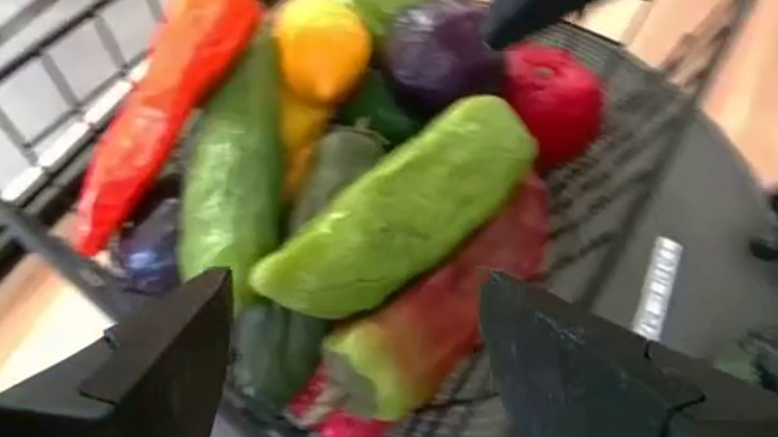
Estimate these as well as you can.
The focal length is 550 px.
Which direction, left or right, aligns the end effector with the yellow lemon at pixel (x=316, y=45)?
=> The yellow lemon at pixel (x=316, y=45)? left.
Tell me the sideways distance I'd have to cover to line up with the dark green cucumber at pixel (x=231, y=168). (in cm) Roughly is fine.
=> Close to 5 cm to the left.
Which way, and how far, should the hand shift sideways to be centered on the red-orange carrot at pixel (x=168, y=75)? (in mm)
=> For the red-orange carrot at pixel (x=168, y=75): 74 mm to the left.
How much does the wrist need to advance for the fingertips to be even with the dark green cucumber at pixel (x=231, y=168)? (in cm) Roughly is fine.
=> That'd be 12 cm.
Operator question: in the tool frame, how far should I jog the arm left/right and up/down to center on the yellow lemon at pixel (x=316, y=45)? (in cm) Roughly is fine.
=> To center the yellow lemon at pixel (x=316, y=45) on the tool axis, the gripper moves 1 cm to the left and 3 cm up.
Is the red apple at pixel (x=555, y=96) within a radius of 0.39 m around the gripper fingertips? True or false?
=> True.
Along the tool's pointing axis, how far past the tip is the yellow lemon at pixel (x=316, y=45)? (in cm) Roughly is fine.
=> 19 cm more.
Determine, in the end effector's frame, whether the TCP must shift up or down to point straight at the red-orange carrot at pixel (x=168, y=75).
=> For pointing at the red-orange carrot at pixel (x=168, y=75), the required vertical shift in the gripper's own frame is up.
